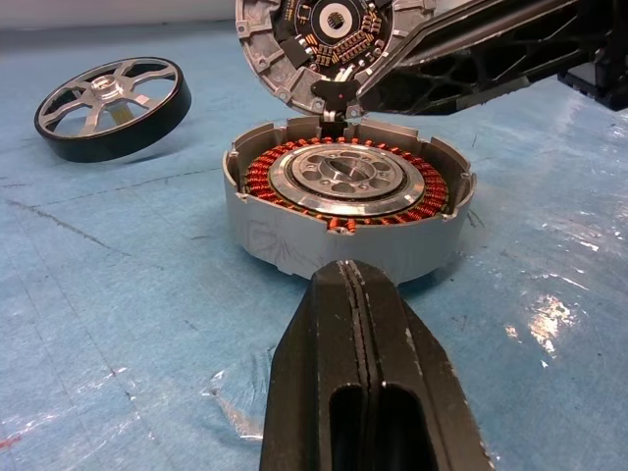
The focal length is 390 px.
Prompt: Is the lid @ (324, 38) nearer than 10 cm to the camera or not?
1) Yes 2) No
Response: 2

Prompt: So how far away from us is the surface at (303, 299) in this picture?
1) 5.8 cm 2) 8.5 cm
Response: 2

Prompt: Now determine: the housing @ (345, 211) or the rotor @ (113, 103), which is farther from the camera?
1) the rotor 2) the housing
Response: 1

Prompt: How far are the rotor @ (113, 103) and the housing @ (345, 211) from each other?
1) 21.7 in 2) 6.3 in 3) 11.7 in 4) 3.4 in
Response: 2

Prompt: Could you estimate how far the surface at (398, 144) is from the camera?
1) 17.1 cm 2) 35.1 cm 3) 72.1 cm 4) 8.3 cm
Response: 1

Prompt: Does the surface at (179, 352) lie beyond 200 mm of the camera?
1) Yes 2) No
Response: 2

